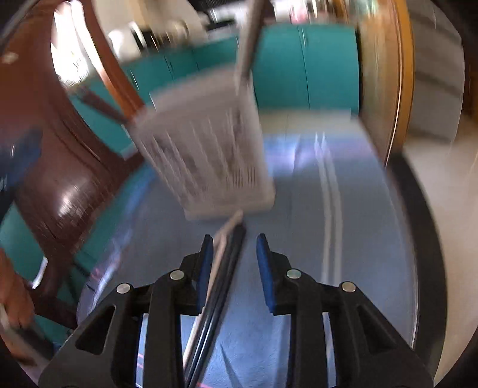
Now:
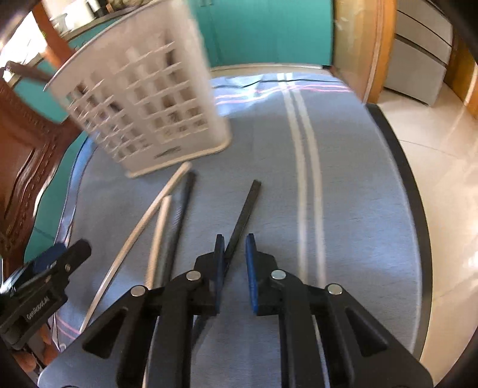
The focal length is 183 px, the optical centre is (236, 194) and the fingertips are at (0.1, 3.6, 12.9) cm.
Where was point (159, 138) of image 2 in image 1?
[220, 188]
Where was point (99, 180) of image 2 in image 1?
[157, 213]
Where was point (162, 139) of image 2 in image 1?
[221, 189]
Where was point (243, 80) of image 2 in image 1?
[284, 139]
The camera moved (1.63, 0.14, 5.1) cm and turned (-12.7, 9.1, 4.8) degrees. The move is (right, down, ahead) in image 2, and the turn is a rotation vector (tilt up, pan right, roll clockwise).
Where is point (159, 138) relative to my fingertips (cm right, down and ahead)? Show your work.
Same point in image 1: (220, 188)
Lens distortion: too large to triangulate
Depth ~ 15.7 cm
Right of the camera ~ -7.3 cm
Down from the camera ~ -5.3 cm
From the fingertips = (right, down, depth) - fingertips = (-7.3, -5.3, 15.7) - (0.1, 3.6, 12.9) = (-7.4, -8.9, 2.8) cm
Would closing now pinch that exact spot? no
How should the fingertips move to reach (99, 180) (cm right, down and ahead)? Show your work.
Same point in image 1: (157, 213)
Lens distortion: too large to triangulate
Depth ~ 19.5 cm
Right of the camera ~ -18.4 cm
Down from the camera ~ -1.8 cm
From the fingertips = (right, down, depth) - fingertips = (-18.4, -1.8, 19.5) - (0.1, 3.6, 12.9) = (-18.5, -5.4, 6.6) cm
Would closing now pinch that exact spot? no
